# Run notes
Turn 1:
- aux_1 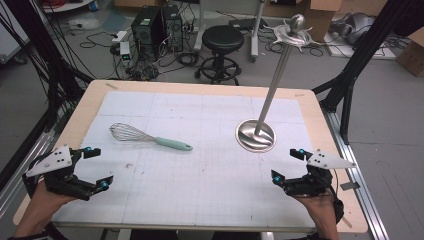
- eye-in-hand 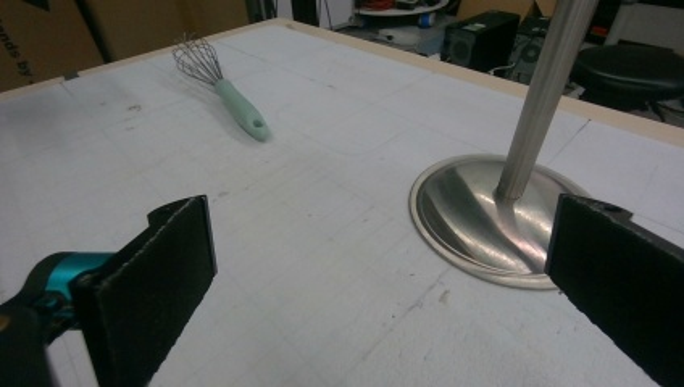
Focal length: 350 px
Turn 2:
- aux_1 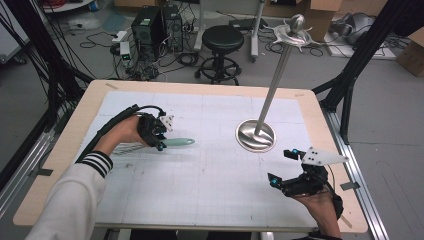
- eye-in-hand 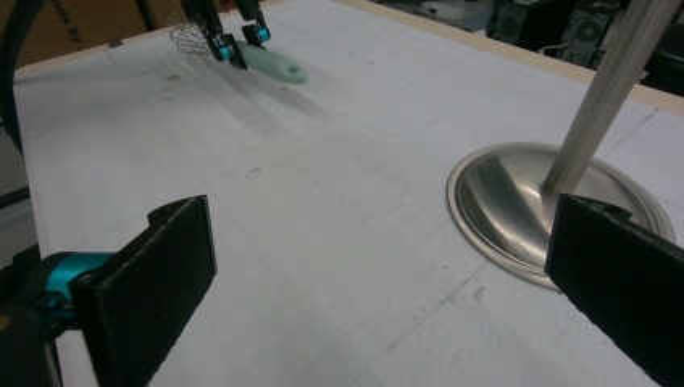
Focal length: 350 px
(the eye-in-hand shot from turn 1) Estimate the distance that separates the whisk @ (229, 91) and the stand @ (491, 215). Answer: 319 mm
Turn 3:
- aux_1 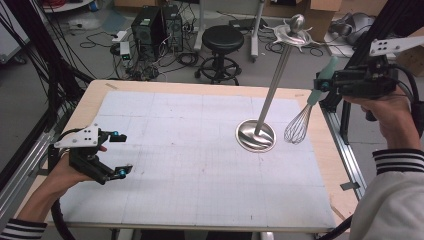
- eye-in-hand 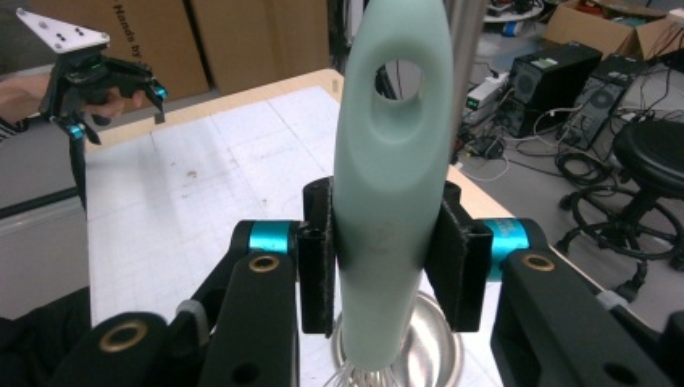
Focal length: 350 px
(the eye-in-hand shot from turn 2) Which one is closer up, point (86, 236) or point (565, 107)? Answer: Point (86, 236)
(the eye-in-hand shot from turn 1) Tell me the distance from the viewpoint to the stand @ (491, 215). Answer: 260 mm
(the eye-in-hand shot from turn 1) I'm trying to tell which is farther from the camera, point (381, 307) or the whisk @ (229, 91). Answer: The whisk @ (229, 91)
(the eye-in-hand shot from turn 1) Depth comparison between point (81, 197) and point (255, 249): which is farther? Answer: Point (81, 197)
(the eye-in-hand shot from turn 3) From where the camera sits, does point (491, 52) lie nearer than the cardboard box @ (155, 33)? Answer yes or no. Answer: No
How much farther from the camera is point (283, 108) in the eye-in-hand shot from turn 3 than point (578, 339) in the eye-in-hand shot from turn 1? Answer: 576 mm
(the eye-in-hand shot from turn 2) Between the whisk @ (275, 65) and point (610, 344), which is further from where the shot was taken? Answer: The whisk @ (275, 65)
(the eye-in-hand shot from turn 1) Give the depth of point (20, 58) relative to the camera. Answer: 1535 mm
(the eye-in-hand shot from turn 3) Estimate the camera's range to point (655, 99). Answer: 1846 mm
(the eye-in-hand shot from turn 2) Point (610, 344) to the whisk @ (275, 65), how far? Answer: 332 mm
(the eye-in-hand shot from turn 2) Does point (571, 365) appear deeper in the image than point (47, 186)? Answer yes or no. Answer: No
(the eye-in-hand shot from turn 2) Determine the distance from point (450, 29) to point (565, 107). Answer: 242 mm
